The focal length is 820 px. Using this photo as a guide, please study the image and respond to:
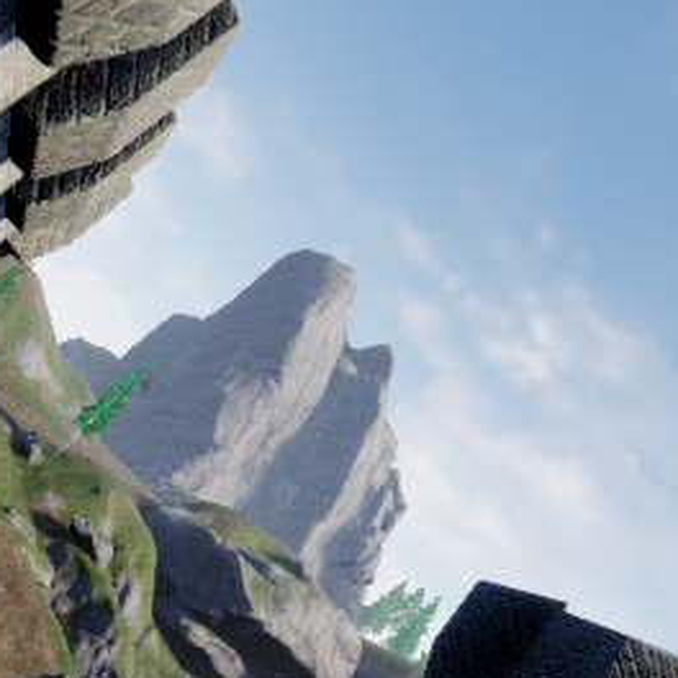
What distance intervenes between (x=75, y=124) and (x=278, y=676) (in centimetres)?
8510

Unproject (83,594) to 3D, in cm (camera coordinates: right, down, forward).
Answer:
(-1768, 1715, 5943)

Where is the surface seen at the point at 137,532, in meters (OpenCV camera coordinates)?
(-17.74, 16.43, 74.90)

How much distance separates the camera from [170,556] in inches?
3149

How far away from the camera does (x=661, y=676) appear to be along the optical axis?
10.4 metres

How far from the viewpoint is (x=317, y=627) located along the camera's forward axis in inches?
3303

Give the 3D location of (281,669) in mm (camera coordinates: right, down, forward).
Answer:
(-5529, 30673, 82882)

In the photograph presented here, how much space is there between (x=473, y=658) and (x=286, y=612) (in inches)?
2840

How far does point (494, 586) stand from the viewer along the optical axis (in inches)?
516

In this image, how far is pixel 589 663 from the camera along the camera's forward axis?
408 inches

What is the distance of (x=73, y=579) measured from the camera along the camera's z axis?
60.3 meters

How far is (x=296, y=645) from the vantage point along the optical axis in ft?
266

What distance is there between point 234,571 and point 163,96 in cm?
7669

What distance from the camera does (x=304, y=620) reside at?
271ft

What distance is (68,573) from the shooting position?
6041cm

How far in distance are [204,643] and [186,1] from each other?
78.2 meters

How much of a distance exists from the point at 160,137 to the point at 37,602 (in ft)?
154

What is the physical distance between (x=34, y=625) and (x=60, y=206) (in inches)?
1746
